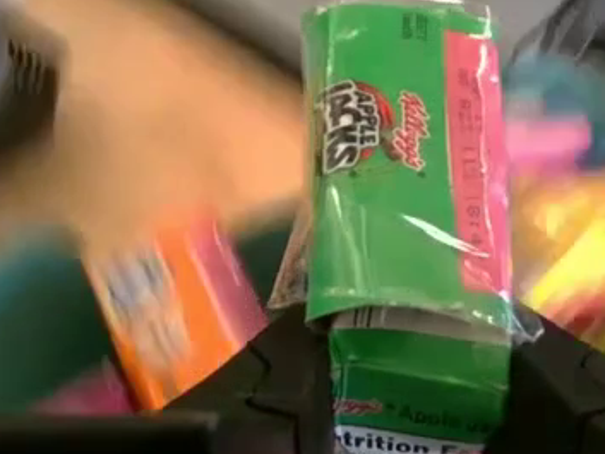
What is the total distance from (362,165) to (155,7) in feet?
1.202

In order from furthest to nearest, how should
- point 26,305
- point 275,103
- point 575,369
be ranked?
point 275,103 > point 26,305 > point 575,369

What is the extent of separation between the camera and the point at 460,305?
0.246 ft

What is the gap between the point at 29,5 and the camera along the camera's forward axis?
0.381 metres

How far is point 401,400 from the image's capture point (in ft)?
0.261

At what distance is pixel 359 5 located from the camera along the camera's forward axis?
0.318 ft

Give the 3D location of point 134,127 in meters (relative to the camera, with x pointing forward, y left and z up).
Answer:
(0.338, 0.099, 0.059)

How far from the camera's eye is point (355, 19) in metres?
0.096

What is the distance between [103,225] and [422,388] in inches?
9.99

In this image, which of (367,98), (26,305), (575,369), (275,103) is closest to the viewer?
(575,369)

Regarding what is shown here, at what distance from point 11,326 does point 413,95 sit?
0.129m

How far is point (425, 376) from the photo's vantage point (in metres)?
0.077

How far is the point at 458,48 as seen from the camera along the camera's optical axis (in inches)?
3.74

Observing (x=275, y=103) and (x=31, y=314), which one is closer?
(x=31, y=314)

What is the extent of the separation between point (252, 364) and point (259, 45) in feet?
1.143

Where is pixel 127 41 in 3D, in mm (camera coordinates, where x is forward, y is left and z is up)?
(376, 115, 123)

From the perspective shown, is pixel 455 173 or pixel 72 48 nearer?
pixel 455 173

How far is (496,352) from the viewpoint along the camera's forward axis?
0.077 metres

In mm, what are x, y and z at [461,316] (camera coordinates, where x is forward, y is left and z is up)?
(76, -22, -12)

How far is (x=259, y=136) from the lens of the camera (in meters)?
0.348

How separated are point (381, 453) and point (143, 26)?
36.6 cm

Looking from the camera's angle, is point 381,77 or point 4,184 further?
point 4,184
